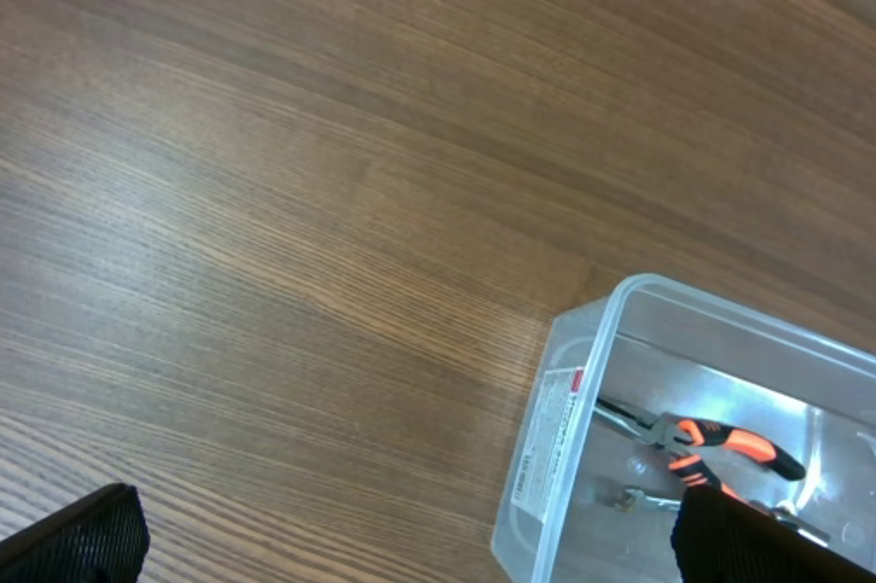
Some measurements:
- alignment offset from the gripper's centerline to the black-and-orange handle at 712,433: 19.9 centimeters right, 16.4 centimeters down
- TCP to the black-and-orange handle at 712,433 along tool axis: 23.0 centimeters
